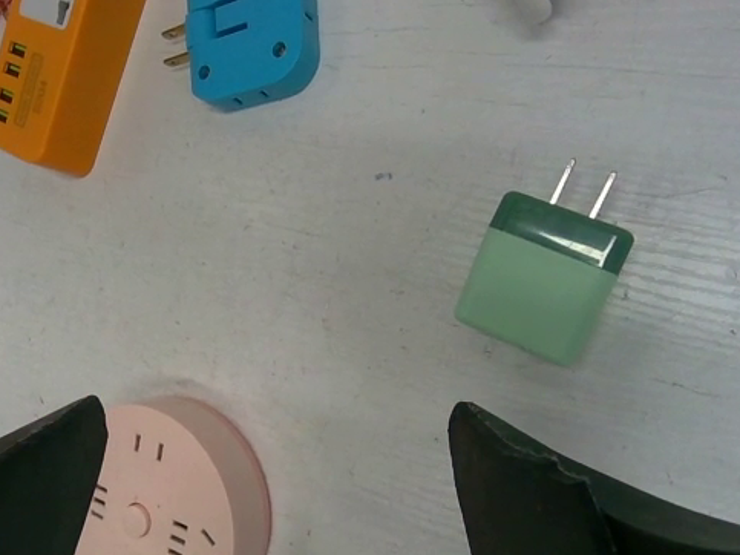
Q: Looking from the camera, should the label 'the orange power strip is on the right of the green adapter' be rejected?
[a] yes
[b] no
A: a
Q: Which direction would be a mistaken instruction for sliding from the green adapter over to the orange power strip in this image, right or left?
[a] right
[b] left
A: a
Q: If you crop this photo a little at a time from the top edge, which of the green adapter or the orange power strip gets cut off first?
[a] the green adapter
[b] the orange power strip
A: b
